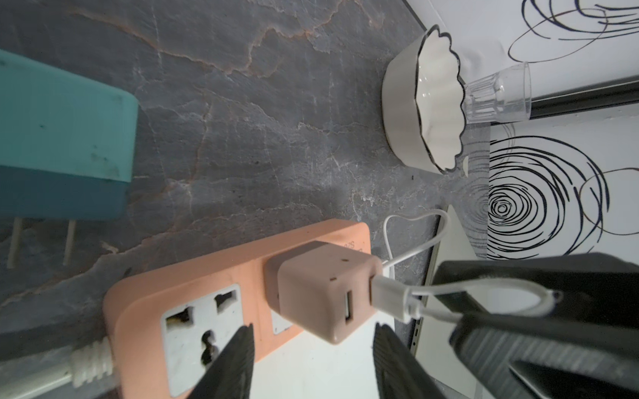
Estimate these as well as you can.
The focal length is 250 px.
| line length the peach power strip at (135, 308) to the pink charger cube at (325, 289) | 70 millimeters |
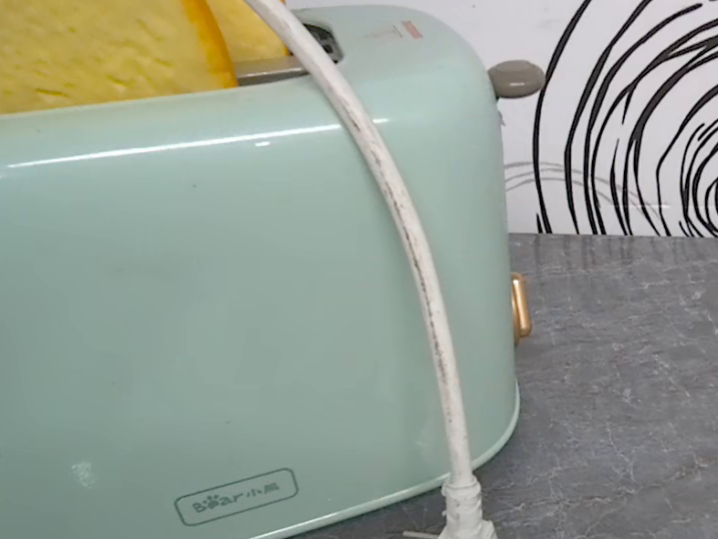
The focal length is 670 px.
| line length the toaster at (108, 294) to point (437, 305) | 90 millimeters |
